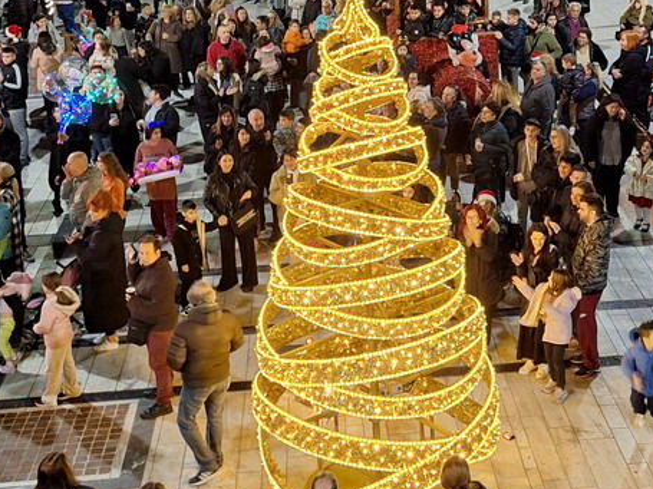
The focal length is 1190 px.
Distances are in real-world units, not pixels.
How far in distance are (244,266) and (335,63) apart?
3.03 meters

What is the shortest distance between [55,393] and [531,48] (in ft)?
28.4

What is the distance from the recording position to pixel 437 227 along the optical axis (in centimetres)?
781

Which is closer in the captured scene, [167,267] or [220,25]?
[167,267]

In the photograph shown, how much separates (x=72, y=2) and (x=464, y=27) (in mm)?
7959

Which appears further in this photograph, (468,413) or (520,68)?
(520,68)

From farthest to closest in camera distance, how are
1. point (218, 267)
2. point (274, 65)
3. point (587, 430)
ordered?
1. point (274, 65)
2. point (218, 267)
3. point (587, 430)

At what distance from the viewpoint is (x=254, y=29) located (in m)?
17.4

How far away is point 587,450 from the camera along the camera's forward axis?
8947mm

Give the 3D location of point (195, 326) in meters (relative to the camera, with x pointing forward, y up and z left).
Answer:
(8.31, -0.56, 0.90)

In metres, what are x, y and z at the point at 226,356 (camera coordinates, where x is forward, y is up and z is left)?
(8.49, -0.79, 0.71)

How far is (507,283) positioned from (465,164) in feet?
10.9

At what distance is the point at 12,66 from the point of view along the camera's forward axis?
48.1 ft

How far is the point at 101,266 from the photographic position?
10527 millimetres

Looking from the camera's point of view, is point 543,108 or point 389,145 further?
point 543,108

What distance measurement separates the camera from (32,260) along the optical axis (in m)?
12.8

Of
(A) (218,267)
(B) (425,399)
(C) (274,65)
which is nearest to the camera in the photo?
(B) (425,399)

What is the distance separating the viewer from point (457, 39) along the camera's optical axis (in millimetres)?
16247

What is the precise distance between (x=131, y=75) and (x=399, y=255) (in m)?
8.56

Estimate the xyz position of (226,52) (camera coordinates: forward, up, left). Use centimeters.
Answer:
(1552, 252, 131)

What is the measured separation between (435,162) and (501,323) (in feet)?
10.6

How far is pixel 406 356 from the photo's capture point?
7.44 meters

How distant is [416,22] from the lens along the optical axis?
17.0 m
